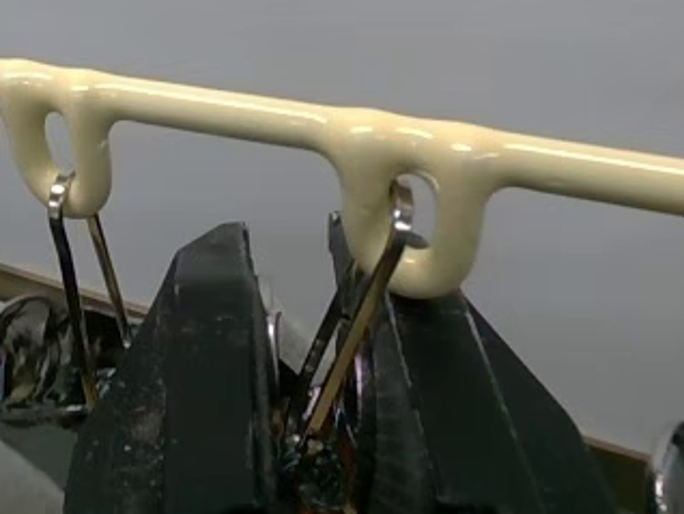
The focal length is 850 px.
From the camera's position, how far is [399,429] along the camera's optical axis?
0.243ft

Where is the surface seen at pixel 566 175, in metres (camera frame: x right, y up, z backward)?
(0.019, 0.007, -0.077)

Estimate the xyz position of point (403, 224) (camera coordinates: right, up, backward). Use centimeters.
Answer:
(0.6, 0.3, -8.2)

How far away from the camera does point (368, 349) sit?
0.084 metres

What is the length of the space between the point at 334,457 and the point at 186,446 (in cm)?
2.3

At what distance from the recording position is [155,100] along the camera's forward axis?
87 millimetres

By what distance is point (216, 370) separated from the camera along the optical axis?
71mm

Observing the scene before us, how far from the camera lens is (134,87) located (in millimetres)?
88

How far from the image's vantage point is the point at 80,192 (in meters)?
0.096

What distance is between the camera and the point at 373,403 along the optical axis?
0.269 feet

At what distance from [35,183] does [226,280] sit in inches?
1.34

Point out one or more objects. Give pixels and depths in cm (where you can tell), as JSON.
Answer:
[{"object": "silver clip", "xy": [355, 308], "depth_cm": 8.3}, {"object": "hanger bar", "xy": [173, 104]}]

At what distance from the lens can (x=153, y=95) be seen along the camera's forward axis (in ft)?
0.286
